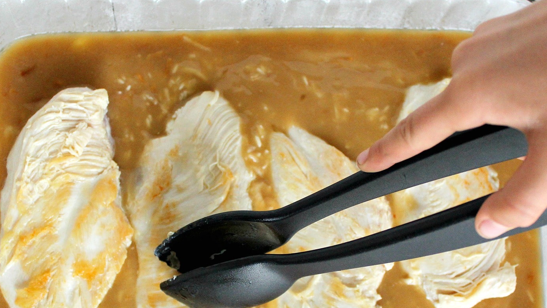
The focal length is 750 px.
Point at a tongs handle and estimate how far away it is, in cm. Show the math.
Pixel: (406, 173)
Opposite edges: (263, 220), (521, 133)
Apparent size = sqrt((521 - 263)^2 + (220 - 133)^2) = 272 px
Physical size ≈ 11.6 cm
Depth = focal length * physical size / apparent size = 750 * 11.6 / 272 = 32.0 cm
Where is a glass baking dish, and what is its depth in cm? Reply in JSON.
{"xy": [126, 6], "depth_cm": 40.5}
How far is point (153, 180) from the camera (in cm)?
41.0
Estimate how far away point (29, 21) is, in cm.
40.8
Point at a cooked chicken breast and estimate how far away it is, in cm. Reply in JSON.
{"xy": [62, 217], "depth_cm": 39.5}
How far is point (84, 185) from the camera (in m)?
0.398
